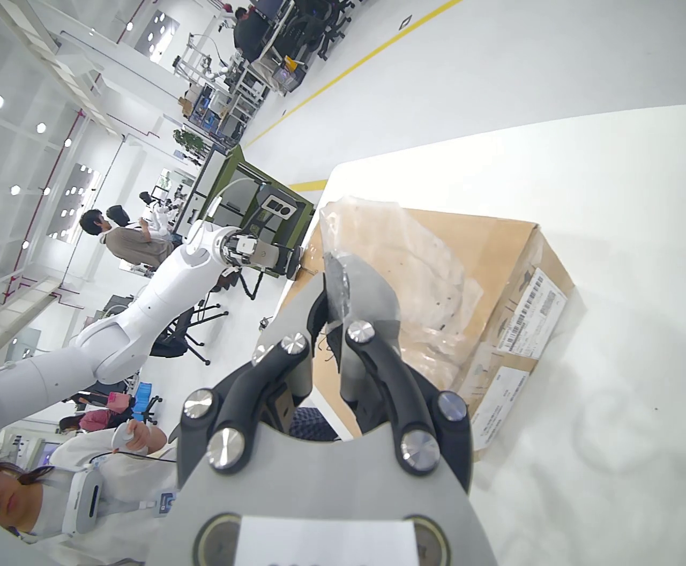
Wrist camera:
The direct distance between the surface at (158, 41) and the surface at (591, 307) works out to seven hundred sixty-seven centimetres.
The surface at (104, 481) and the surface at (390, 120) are two hundred thirty-four centimetres apart.
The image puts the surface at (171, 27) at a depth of four hundred eighty centimetres.
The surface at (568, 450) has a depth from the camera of twenty-three centimetres.
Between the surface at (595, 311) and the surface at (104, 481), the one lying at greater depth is the surface at (104, 481).
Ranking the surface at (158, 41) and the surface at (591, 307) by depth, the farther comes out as the surface at (158, 41).
